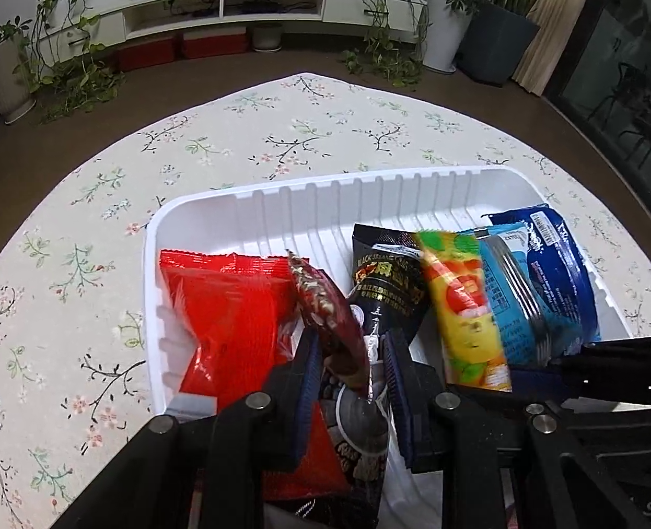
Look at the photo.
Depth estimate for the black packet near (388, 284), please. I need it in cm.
16.1 cm
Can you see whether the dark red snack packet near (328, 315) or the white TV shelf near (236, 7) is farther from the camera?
the white TV shelf
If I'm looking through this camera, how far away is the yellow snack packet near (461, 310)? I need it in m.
0.140 m
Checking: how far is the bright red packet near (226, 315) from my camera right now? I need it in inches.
5.0 in
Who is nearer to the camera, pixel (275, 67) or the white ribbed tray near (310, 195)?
the white ribbed tray near (310, 195)
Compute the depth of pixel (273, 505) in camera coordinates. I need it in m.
0.118 m
